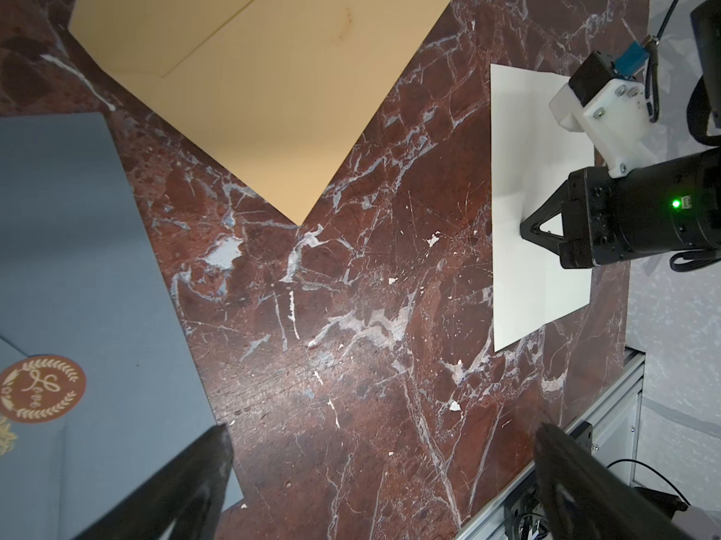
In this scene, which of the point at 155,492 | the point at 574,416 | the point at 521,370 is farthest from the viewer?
the point at 574,416

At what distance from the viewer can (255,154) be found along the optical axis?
0.179 metres

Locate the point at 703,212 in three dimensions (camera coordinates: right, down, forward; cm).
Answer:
(19.8, -3.1, 16.1)

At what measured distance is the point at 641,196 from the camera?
0.189 meters

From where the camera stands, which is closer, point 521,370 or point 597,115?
point 597,115

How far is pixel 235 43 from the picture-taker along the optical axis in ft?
0.548

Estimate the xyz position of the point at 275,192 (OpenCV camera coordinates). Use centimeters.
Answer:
(-5.0, -4.4, 18.7)

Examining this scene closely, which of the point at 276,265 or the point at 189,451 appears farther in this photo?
the point at 276,265

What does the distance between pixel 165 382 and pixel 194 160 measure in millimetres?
114

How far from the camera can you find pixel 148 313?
0.546 ft

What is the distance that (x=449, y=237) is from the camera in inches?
10.29

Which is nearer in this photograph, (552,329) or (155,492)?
(155,492)

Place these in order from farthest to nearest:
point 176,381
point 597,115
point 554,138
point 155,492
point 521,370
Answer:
point 521,370, point 554,138, point 597,115, point 176,381, point 155,492

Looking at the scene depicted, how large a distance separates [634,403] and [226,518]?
0.701m

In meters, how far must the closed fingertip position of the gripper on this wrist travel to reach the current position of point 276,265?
0.127

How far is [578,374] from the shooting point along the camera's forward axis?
0.419m

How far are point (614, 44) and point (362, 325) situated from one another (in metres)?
0.443

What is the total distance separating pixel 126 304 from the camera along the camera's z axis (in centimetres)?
16.2

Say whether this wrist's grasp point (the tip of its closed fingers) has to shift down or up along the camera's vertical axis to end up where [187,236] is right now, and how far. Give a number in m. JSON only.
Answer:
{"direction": "up", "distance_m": 0.067}

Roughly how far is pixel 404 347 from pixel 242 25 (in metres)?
0.228

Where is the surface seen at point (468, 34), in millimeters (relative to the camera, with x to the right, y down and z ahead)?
(89, -179, 240)

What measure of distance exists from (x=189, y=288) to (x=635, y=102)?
326mm

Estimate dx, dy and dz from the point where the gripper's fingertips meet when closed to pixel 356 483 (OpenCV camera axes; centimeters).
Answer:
(-0.9, 11.4, 15.5)

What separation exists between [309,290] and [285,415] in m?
0.082

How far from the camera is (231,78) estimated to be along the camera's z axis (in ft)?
0.553

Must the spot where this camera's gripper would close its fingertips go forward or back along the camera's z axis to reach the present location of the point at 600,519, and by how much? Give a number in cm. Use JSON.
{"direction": "back", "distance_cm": 3.3}

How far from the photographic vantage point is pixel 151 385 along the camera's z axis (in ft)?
0.563
